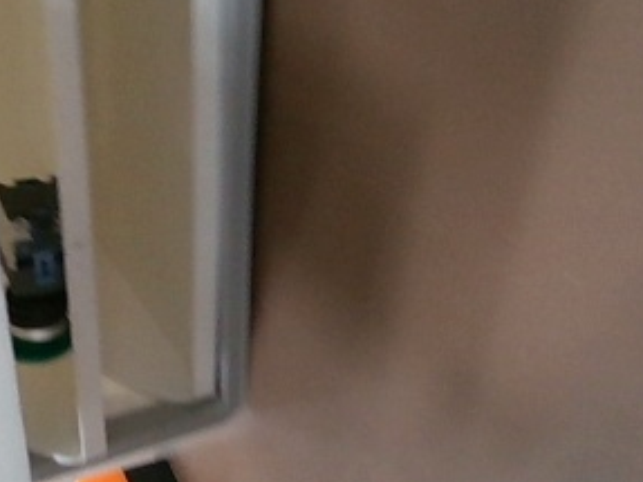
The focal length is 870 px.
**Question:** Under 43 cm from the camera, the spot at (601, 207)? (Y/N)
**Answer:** Y

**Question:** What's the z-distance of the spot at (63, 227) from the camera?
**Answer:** 34.1 cm

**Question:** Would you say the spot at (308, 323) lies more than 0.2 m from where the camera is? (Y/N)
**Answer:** Y

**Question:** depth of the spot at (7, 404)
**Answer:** 19.1 cm

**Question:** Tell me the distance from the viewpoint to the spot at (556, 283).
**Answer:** 25.6 cm

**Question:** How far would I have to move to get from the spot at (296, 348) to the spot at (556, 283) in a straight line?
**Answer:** 16.4 cm

